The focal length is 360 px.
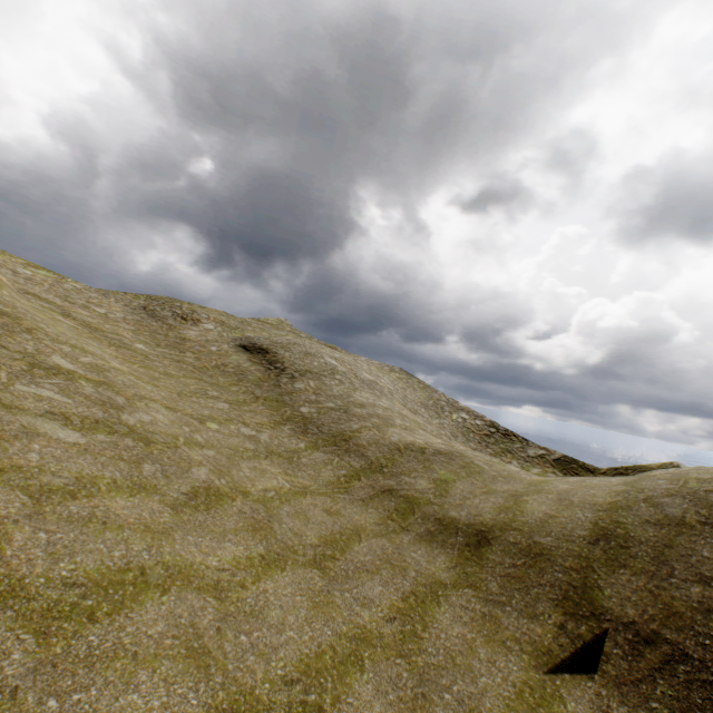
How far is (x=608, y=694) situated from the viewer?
7539mm

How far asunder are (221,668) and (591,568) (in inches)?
391

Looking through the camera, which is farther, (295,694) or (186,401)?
(186,401)

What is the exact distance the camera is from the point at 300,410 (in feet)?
71.9

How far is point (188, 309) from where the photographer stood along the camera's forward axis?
39531 millimetres

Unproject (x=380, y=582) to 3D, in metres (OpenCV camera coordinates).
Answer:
(0.67, 6.30, 9.95)

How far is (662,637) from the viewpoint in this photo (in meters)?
8.32

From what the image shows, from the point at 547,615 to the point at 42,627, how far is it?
1073 cm

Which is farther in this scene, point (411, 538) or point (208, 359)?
point (208, 359)

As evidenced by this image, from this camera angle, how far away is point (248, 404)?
21547mm

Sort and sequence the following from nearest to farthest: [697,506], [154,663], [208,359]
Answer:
1. [154,663]
2. [697,506]
3. [208,359]

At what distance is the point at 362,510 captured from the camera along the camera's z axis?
13.7 m

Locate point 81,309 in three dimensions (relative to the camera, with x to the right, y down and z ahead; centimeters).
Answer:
(-2051, -354, 2662)

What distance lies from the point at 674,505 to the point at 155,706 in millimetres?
14980

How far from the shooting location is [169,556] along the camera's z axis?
26.8 feet

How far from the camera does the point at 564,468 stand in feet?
112

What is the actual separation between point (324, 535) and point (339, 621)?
126 inches

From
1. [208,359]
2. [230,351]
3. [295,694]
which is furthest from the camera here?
[230,351]

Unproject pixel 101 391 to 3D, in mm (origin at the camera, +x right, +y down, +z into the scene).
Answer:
(-9595, 1323, 13438)

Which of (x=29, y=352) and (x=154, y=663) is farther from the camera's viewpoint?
(x=29, y=352)

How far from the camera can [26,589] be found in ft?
19.9

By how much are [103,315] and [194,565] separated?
26557mm

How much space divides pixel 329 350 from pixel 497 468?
23.7 metres
